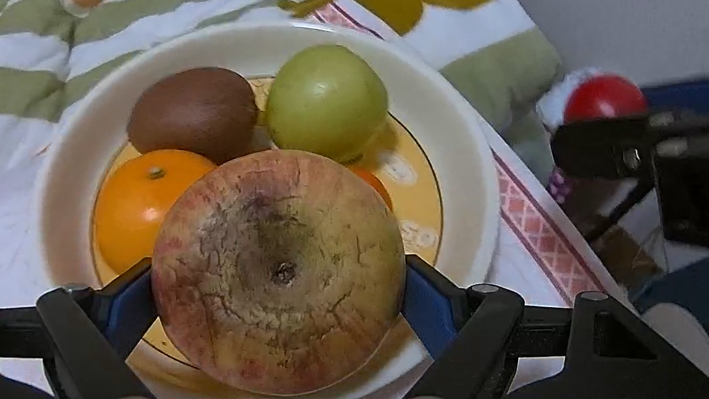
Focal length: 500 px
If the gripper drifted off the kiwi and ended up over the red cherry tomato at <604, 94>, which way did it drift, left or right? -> right
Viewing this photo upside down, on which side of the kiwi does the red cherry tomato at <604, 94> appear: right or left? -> left
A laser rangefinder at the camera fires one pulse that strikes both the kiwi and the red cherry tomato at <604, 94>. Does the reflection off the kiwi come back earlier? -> no
